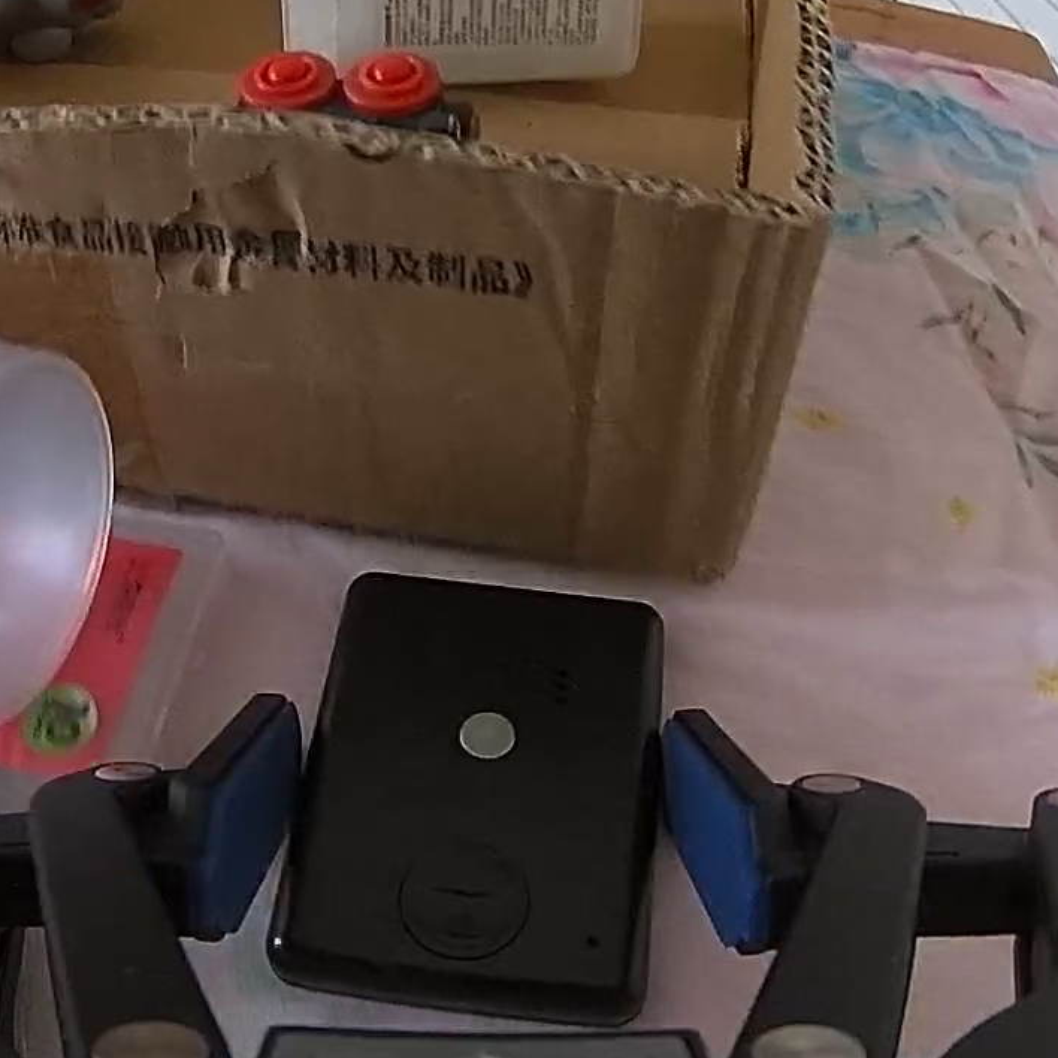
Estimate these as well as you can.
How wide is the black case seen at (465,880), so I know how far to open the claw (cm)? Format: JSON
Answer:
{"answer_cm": 4.1}
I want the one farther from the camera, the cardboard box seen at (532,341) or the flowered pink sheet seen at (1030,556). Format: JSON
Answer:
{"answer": "flowered pink sheet"}
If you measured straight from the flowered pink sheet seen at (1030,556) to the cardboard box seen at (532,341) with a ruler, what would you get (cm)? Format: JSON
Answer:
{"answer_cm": 11.0}
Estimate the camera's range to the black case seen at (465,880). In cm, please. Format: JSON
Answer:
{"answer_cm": 11.8}
